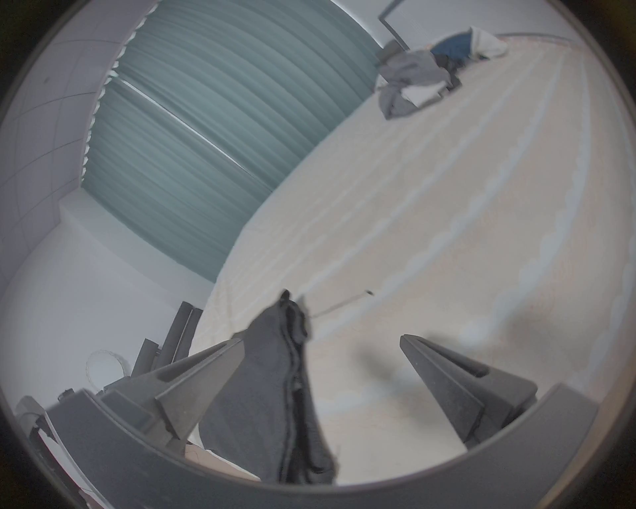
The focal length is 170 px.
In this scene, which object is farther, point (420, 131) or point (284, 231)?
point (284, 231)

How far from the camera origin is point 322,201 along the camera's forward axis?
1.265ft

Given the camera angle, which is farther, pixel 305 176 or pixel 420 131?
pixel 305 176

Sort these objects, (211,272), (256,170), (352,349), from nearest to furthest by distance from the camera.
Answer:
(352,349) < (256,170) < (211,272)

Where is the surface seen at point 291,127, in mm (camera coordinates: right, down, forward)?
(-234, -1107, 1280)

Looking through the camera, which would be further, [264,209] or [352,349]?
[264,209]

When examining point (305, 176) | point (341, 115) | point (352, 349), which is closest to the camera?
point (352, 349)

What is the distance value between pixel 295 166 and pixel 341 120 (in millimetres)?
590

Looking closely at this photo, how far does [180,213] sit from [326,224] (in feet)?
6.901

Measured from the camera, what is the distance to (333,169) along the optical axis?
47.3cm

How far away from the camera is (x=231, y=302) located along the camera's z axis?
48.8 centimetres

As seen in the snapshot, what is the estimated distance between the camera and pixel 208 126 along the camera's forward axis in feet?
3.772

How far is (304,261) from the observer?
0.294m

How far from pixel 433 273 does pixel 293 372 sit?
16.7cm

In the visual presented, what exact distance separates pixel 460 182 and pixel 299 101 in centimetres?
160.8

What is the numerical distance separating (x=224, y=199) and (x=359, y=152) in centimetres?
165.5

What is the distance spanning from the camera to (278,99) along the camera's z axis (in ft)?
3.653

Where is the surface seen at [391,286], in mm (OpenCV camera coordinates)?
(68, 29, 151)

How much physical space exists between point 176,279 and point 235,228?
110.2 cm

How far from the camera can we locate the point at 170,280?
5.771ft

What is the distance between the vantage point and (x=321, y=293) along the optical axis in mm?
216

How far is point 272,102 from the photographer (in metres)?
1.126

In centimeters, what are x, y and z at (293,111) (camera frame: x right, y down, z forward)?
(-20.4, -122.3, 119.7)
